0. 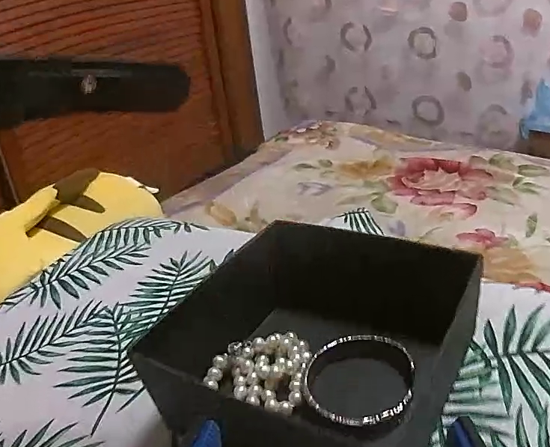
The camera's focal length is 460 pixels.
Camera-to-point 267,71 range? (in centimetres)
229.1 cm.

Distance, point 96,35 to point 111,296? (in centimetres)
85.4 cm.

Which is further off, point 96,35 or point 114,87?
Point 96,35.

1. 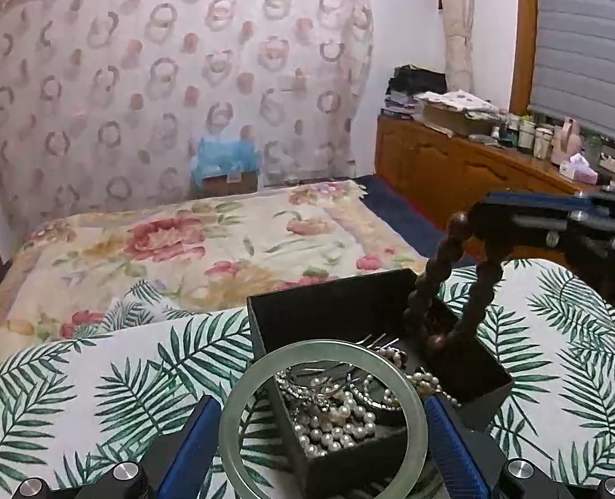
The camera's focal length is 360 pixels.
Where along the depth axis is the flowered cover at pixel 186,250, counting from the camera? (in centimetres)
99.6 cm.

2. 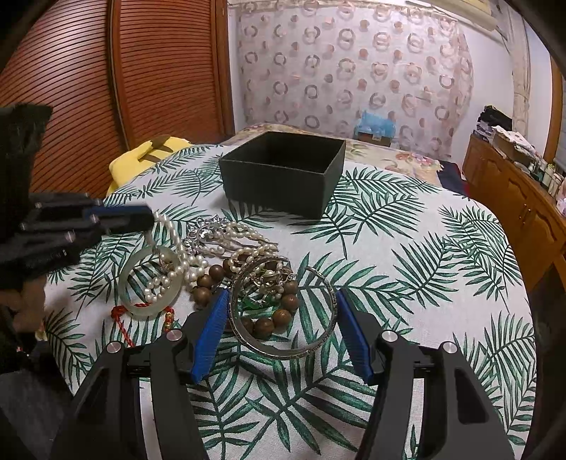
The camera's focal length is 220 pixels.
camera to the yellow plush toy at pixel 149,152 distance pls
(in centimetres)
62.5 cm.

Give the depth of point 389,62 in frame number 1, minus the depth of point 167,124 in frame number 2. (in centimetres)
115.1 cm.

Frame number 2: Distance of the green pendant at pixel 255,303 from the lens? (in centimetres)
16.1 cm.

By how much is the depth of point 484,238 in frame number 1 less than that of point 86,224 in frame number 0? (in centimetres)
57.1 cm.

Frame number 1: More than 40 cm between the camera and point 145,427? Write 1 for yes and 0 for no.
0

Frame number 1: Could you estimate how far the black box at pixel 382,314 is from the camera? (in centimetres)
26.5 cm.

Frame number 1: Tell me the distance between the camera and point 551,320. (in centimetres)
29.7 cm.

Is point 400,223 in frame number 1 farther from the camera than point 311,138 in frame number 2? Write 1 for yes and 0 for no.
1

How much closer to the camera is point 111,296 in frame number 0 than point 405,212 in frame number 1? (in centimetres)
89.8 cm.

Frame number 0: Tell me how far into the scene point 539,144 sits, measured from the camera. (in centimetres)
157.8 cm.

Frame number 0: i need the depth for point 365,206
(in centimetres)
102.9 cm.

